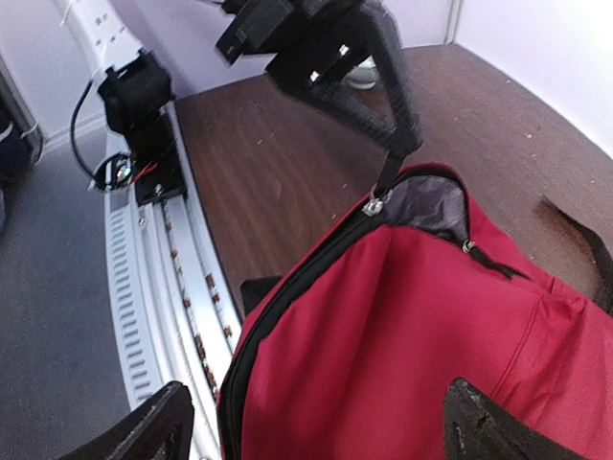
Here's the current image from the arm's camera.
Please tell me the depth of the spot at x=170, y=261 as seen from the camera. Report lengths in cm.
32.8
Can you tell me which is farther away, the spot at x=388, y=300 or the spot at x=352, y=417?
spot at x=388, y=300
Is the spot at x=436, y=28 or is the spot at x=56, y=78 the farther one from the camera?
spot at x=436, y=28
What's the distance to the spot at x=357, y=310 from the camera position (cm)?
17.6
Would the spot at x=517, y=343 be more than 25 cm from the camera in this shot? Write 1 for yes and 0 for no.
0
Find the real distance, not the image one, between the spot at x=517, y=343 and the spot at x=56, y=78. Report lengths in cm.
74.1
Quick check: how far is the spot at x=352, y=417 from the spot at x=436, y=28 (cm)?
89.1
